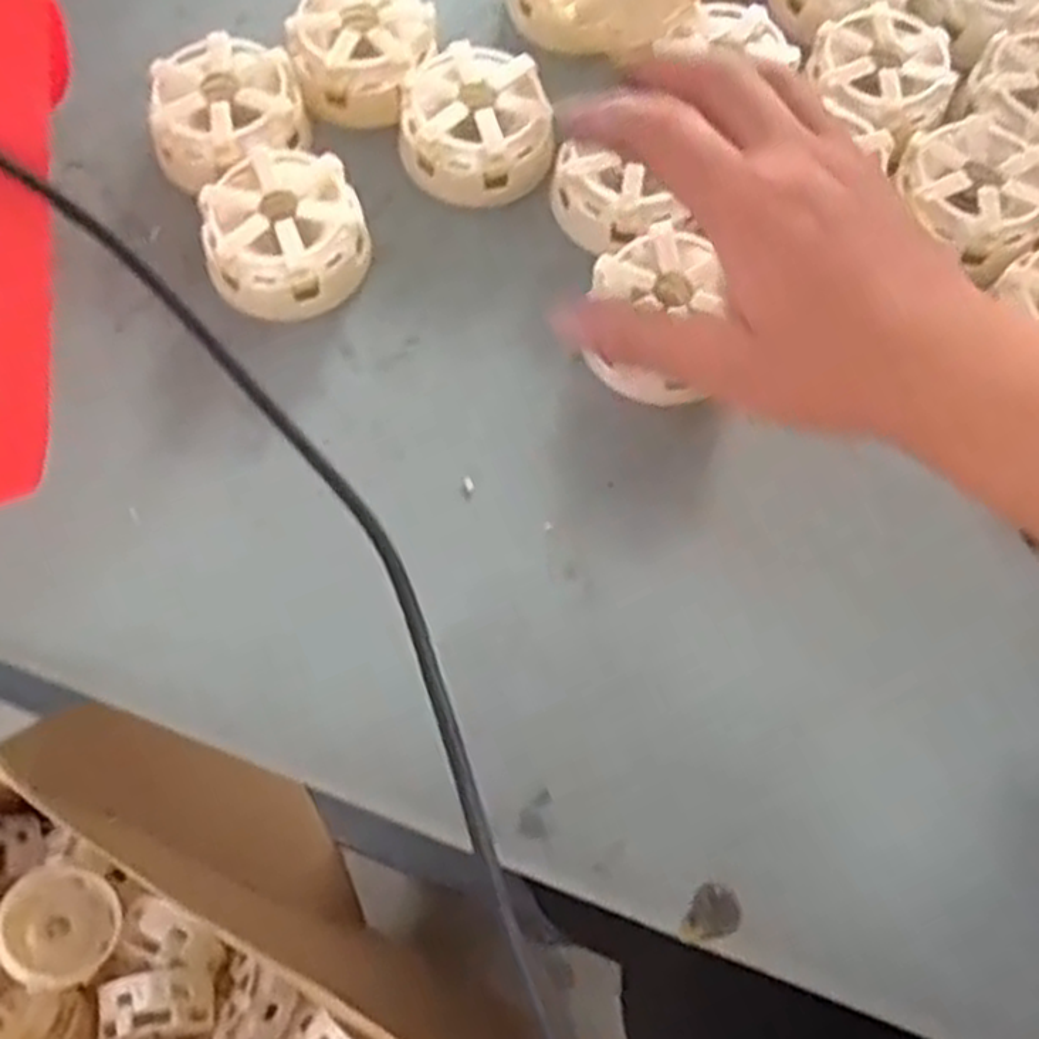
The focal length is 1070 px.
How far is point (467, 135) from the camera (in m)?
0.450
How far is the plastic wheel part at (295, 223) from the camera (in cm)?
44.0
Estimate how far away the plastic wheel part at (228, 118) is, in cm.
46.9
